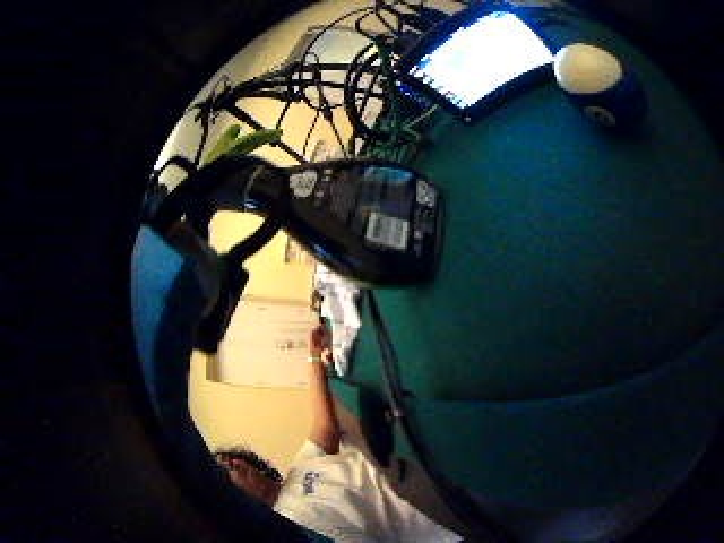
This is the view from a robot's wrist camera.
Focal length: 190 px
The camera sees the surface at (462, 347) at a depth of 12 cm.
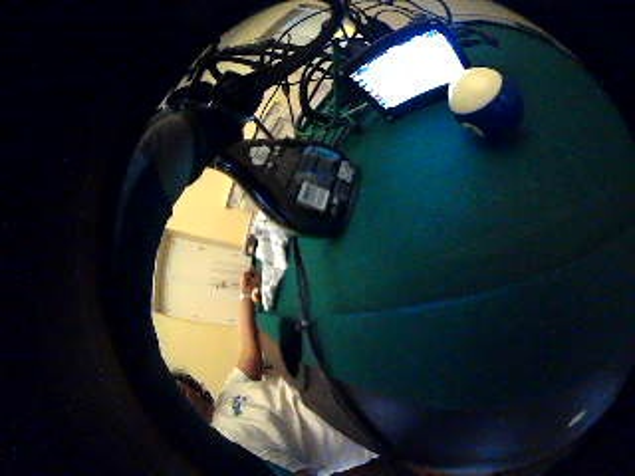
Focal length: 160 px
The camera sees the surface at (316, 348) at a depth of 12 cm.
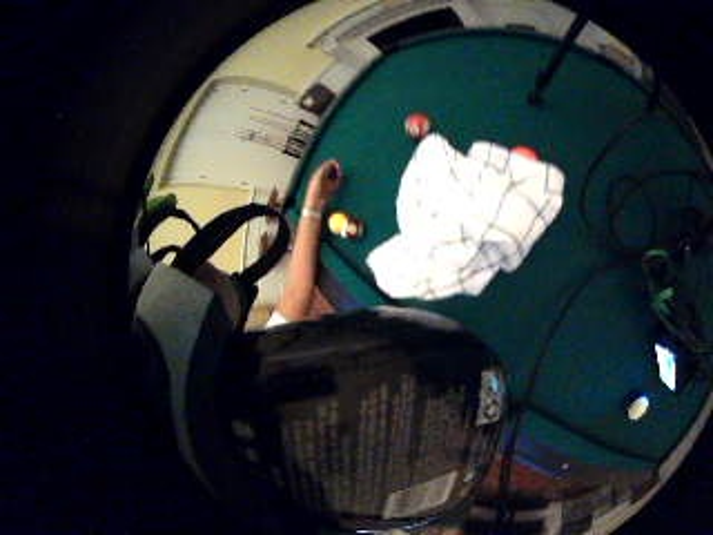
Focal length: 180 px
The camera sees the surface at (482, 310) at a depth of 29 cm.
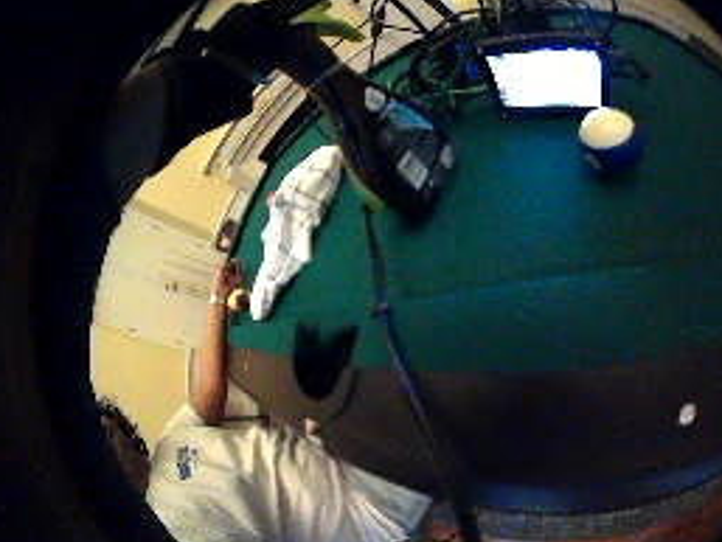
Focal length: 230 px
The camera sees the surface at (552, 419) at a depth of 7 cm.
